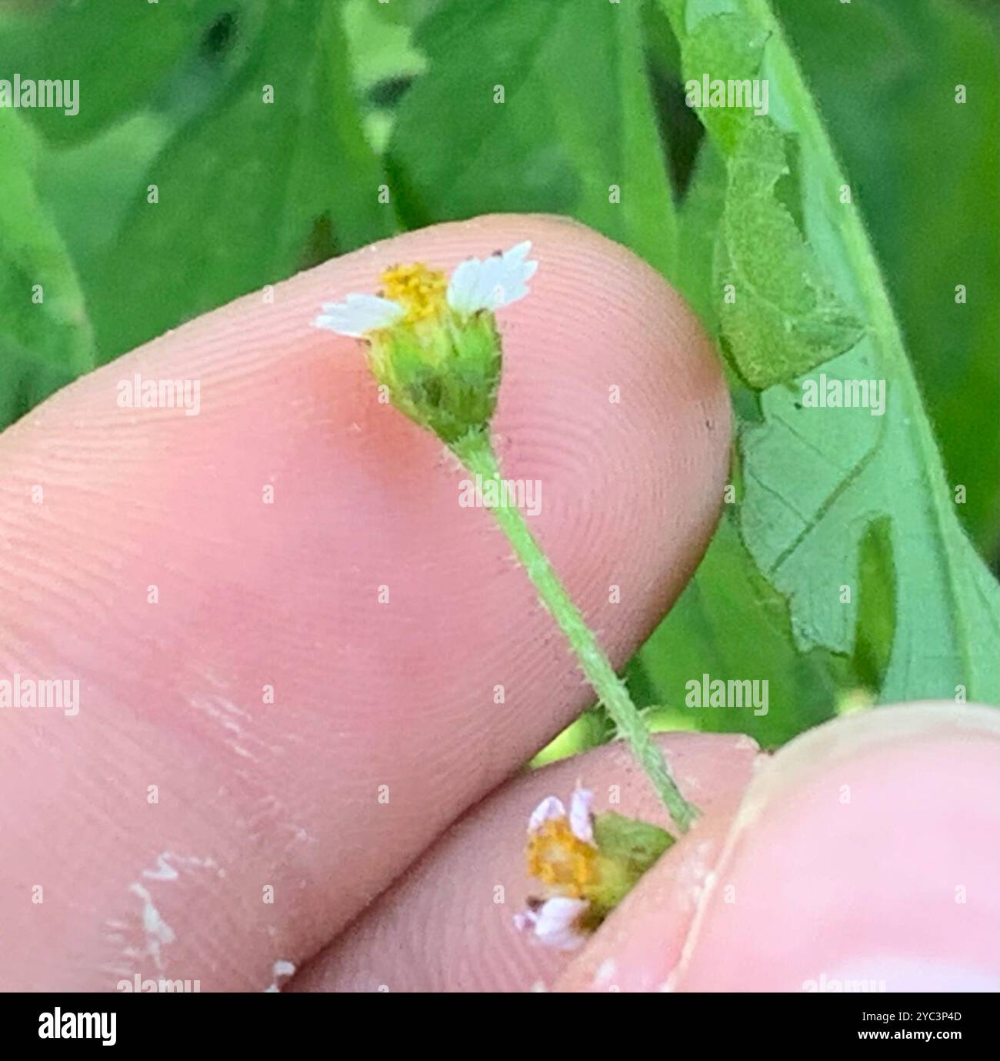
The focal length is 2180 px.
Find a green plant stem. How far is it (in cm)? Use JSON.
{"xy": [576, 632], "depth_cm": 6.0}
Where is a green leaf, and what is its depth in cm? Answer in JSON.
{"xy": [772, 274], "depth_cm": 6.7}
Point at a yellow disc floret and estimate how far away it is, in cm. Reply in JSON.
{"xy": [561, 859], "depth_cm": 6.2}
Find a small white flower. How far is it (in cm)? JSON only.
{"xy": [431, 297], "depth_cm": 6.4}
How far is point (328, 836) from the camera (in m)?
0.077
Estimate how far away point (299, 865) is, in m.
0.077
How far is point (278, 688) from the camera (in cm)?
7.4
